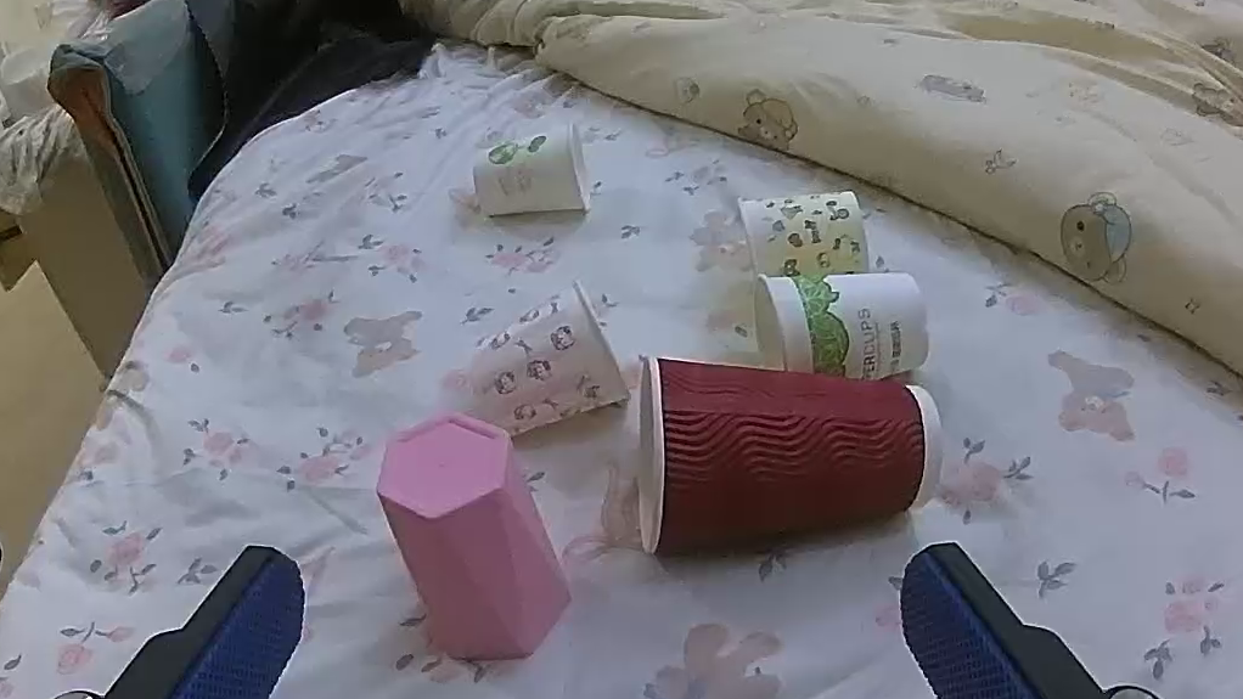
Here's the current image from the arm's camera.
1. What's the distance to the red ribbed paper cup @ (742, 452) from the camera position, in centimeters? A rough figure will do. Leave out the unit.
29
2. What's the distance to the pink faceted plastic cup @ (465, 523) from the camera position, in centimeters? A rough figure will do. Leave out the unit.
25
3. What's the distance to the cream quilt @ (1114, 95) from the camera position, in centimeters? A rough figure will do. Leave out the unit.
49
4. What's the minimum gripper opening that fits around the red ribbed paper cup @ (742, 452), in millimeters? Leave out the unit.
68
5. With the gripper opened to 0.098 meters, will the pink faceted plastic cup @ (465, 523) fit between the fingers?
yes
